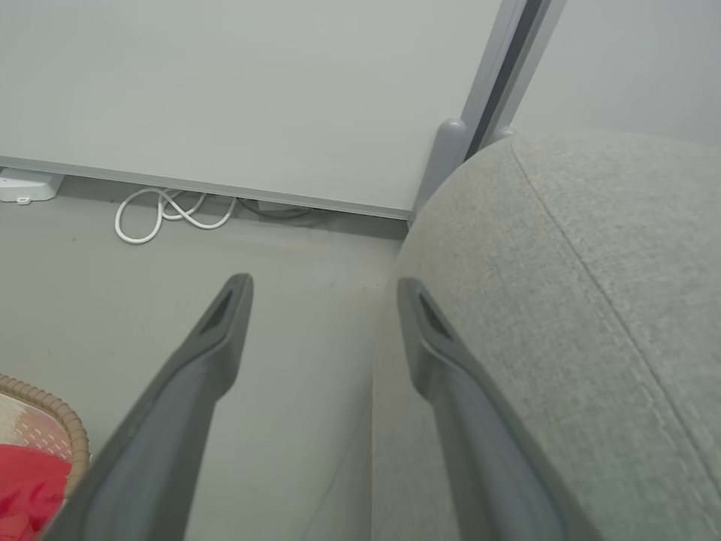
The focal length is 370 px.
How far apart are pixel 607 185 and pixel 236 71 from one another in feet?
1.57

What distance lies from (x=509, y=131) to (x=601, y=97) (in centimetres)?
12.4

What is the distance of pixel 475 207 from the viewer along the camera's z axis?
0.749 feet

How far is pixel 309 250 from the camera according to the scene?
2.123ft

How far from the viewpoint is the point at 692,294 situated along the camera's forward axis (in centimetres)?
13.1

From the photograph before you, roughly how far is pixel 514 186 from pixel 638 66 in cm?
45.3

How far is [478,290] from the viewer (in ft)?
0.62

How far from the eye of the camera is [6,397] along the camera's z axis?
240mm

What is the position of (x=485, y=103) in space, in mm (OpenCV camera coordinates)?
(176, -237, 533)

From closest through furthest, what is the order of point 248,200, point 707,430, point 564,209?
point 707,430 < point 564,209 < point 248,200

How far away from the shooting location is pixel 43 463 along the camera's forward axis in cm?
26.1

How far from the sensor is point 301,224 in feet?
2.29

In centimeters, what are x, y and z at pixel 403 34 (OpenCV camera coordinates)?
(5.4, -29.9, 46.6)

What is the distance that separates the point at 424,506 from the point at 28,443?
0.32 meters

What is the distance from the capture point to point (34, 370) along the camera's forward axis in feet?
1.32

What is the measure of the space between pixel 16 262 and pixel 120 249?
0.15 meters

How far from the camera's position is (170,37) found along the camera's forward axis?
456 mm

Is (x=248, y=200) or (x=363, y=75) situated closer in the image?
(x=363, y=75)

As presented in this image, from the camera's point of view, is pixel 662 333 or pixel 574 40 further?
pixel 574 40

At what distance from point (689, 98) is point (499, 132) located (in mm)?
258

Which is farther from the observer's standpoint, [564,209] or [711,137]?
[711,137]

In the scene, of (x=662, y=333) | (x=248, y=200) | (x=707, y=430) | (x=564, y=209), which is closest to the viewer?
(x=707, y=430)

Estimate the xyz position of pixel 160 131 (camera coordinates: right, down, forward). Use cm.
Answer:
(-31.0, -21.5, 54.0)
